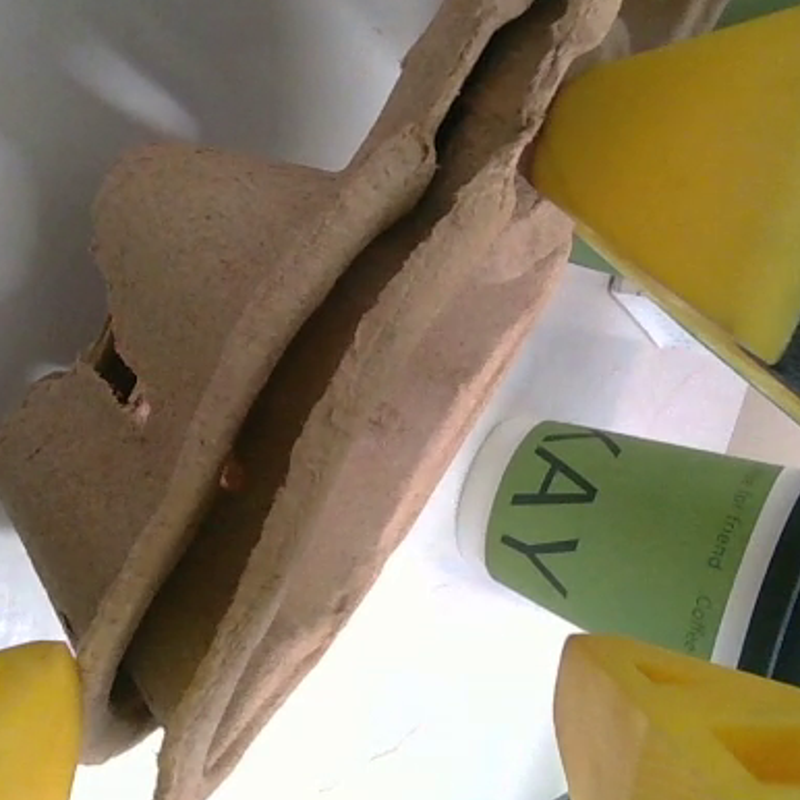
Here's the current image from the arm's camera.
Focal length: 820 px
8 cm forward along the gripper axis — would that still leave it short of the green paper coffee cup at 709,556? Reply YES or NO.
YES
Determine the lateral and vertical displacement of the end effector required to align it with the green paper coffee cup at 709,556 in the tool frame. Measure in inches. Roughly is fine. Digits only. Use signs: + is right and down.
(5, 3)
